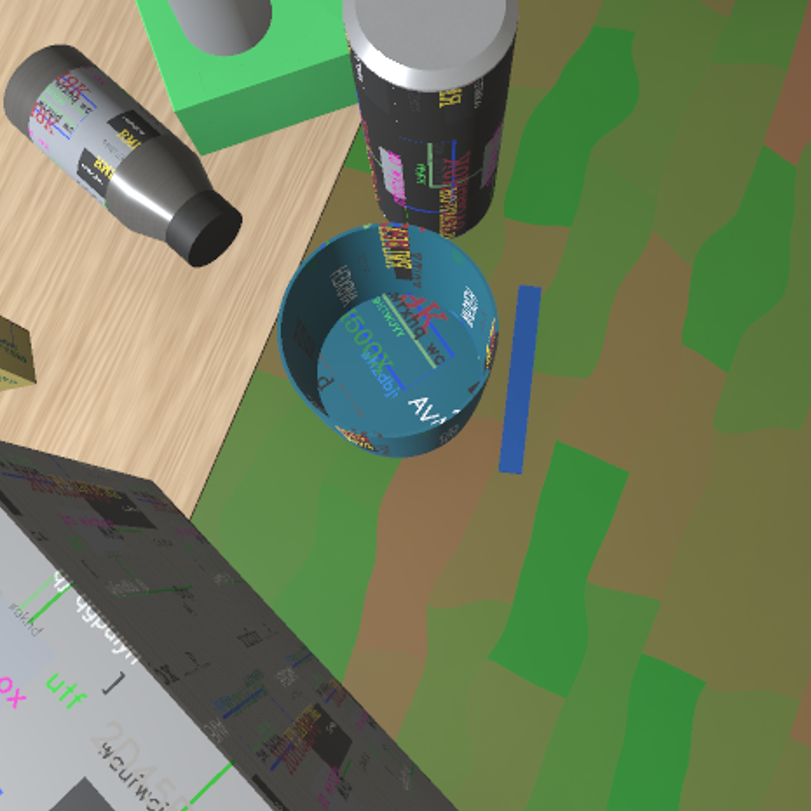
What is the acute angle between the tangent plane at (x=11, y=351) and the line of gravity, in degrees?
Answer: ~0°.
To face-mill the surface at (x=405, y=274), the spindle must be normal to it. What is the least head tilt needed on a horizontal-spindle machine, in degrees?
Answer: ~2°.
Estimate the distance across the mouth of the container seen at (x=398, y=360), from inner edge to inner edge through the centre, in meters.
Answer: ~0.073 m.
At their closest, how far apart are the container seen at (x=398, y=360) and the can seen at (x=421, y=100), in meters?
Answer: ~0.022 m.
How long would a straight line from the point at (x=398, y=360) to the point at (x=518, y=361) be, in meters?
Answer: ~0.052 m.
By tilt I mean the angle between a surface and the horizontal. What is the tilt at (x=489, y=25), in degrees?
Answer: ~1°.
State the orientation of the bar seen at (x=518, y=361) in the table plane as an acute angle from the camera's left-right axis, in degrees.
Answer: ~83°.
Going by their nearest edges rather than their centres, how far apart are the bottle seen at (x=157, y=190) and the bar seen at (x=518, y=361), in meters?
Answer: ~0.121 m.
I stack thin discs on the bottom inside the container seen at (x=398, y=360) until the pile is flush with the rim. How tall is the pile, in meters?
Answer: ~0.074 m.
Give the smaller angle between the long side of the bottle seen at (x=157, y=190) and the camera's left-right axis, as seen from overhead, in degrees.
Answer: ~42°.
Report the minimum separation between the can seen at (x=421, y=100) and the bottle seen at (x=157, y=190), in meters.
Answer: ~0.056 m.
